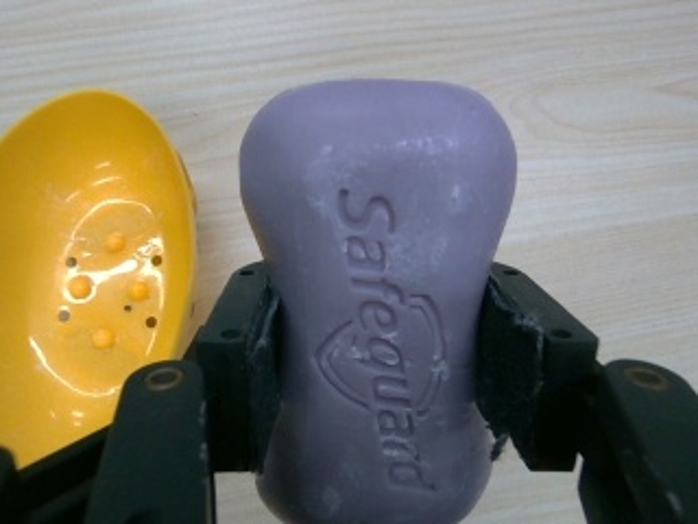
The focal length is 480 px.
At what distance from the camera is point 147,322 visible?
17.1 cm

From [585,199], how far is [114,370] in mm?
222

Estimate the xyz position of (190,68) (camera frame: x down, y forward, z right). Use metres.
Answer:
(-0.094, 0.227, -0.077)

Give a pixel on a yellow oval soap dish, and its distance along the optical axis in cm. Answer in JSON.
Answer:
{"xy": [64, 284], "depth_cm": 17.0}

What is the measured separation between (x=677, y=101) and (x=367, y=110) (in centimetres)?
25.5

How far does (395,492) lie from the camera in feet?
0.270

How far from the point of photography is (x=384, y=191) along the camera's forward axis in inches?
2.92

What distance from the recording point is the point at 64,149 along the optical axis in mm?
166

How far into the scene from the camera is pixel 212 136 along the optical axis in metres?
0.220

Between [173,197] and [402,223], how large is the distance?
0.388 ft

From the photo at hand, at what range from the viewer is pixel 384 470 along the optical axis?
3.22 inches

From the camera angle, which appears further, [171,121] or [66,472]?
[171,121]

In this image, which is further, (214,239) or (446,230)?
(214,239)

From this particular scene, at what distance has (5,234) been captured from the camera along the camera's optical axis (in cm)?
15.9

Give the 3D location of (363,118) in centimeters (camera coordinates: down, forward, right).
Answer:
(-2.3, 7.5, 0.2)

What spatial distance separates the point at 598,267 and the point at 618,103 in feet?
0.300

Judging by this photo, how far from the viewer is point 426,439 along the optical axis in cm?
8.2

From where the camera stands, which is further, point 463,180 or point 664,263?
point 664,263
